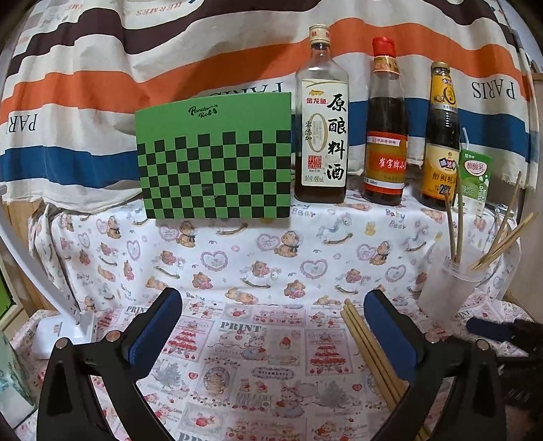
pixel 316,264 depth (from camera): 27.5 centimetres
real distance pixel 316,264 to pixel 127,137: 33.1 centimetres
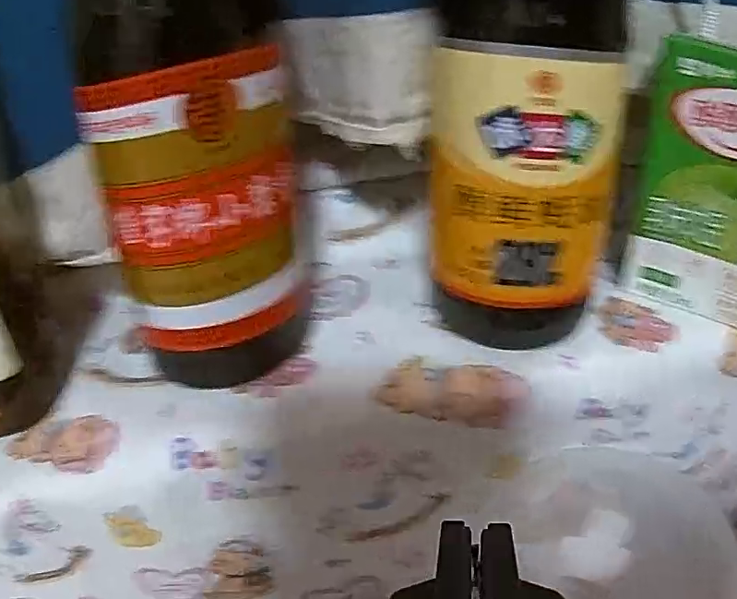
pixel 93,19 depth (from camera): 12.8 centimetres
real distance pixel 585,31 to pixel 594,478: 15.1 centimetres
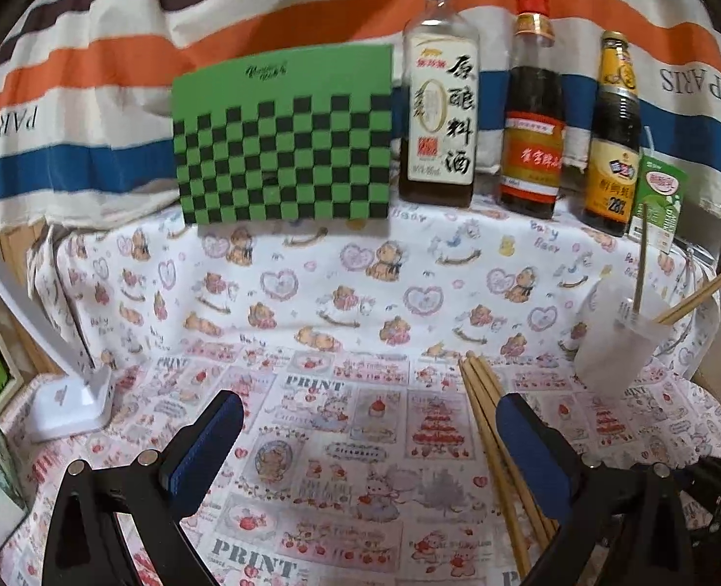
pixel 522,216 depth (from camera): 24.0 centimetres
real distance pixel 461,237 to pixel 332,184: 11.3 centimetres
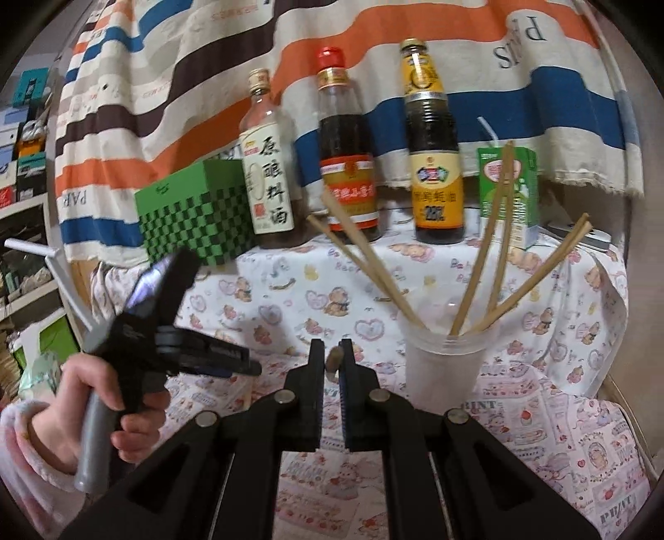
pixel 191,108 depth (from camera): 28.7 centimetres
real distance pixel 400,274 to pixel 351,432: 20.8 centimetres
